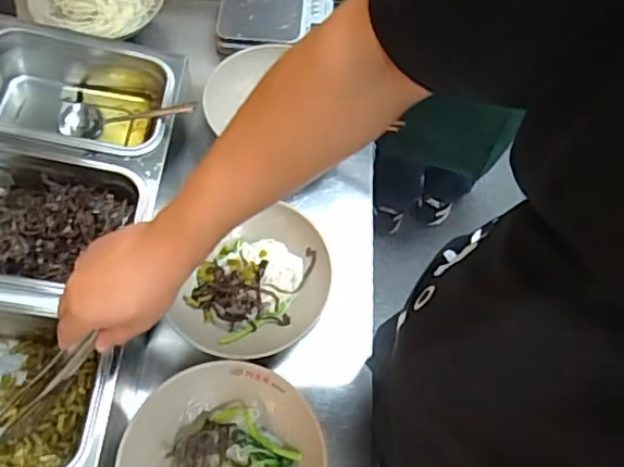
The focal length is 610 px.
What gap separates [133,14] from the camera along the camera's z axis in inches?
39.27

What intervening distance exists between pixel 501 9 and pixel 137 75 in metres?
0.662

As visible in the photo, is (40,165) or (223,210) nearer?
(223,210)

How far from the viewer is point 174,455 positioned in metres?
0.671

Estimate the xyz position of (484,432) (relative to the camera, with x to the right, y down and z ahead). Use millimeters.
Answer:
(99, 114, 362)

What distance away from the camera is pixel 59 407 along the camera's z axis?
655 millimetres

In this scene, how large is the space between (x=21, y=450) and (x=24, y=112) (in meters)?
0.465

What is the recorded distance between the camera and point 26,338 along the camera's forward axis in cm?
69.5

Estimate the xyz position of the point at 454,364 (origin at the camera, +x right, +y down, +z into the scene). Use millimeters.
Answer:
(92, 83, 400)

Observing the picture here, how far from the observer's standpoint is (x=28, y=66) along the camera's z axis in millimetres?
832

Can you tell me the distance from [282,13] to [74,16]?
0.346m

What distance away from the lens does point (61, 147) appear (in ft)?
2.398

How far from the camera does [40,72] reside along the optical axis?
845 millimetres

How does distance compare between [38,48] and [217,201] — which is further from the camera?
[38,48]

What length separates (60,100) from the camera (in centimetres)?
86.5

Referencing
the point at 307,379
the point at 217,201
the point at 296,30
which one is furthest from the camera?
the point at 307,379

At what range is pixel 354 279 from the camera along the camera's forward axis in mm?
1075

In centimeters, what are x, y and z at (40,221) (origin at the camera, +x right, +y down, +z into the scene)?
(-32.1, -1.6, 71.9)

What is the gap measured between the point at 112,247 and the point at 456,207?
147.1 centimetres

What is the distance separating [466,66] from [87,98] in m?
0.662

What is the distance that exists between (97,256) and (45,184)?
0.287 meters

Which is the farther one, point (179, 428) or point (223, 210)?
point (179, 428)

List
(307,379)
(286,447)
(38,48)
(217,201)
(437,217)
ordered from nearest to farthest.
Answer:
(217,201), (286,447), (38,48), (307,379), (437,217)
